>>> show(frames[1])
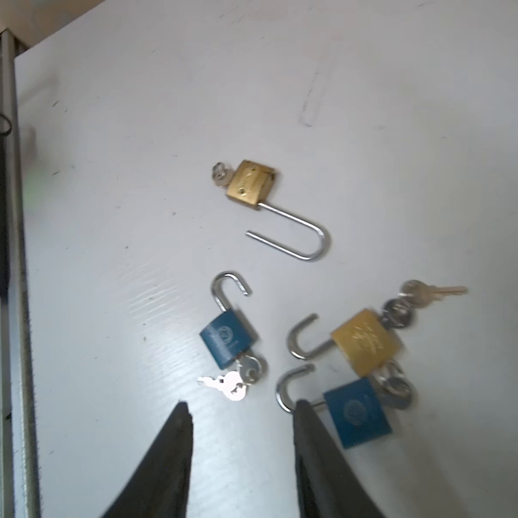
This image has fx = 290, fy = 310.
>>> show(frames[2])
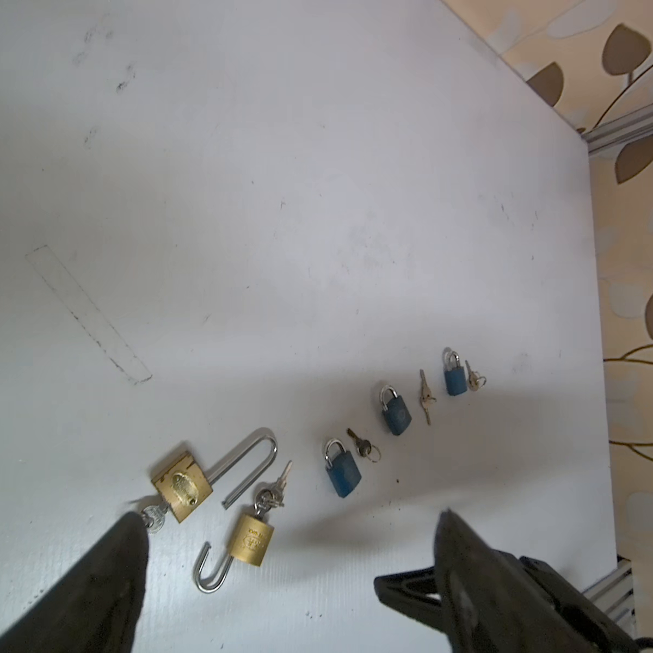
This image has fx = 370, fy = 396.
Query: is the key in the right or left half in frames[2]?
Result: right
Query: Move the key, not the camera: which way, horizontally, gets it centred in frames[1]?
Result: left
